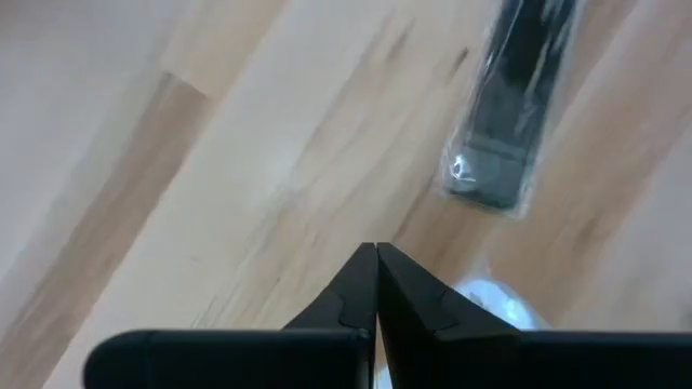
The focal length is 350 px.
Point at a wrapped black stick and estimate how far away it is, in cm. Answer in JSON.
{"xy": [509, 131], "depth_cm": 14.8}
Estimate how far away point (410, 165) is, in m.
0.15
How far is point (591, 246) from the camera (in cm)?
14.5
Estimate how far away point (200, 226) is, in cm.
15.7
